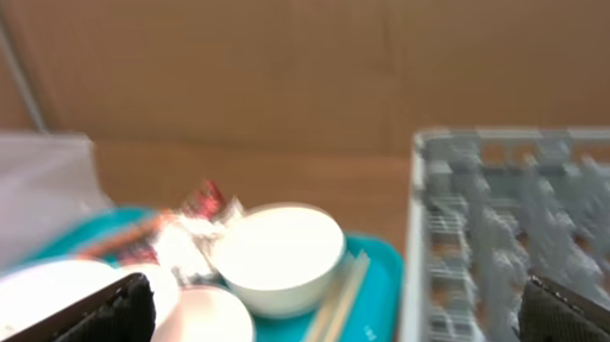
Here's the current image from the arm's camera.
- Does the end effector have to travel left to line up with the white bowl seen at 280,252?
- Yes
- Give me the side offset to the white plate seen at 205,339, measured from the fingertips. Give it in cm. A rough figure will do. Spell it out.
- Left ten centimetres
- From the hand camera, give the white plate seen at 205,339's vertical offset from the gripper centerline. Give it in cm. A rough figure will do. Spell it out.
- Down eighteen centimetres
